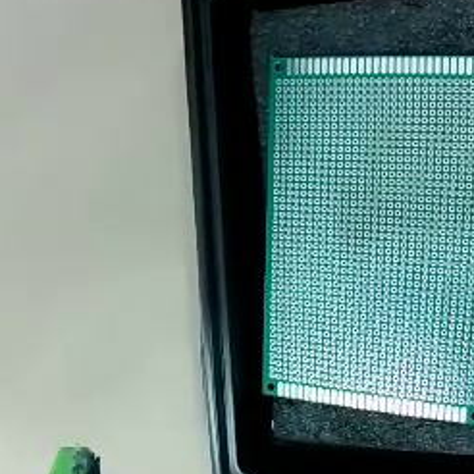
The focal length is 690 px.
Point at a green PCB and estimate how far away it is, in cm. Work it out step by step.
Position in the image: (386, 145)
Endpoints: (381, 411), (389, 56)
Apparent size = √((389 − 381)² + (411 − 56)²) = 355 px
Actual size ≈ 12.4 cm
Depth = focal length × actual size ÷ apparent size = 690 × 12.4 ÷ 355 = 24.1 cm
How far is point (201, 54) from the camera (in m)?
0.23
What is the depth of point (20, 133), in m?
0.29
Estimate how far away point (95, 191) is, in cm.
28.1
